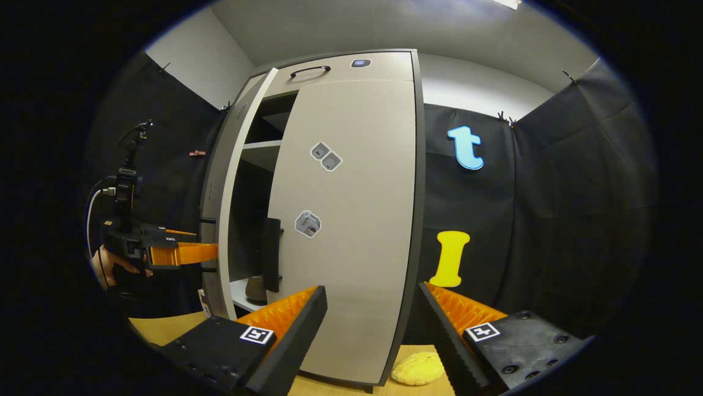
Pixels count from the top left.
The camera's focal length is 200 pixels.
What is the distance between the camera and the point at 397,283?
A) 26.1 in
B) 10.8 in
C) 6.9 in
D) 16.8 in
B
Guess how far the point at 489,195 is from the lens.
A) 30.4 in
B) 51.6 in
A
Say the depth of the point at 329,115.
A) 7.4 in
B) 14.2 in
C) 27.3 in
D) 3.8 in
B
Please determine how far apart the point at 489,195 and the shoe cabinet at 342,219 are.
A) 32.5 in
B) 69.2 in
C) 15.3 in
A
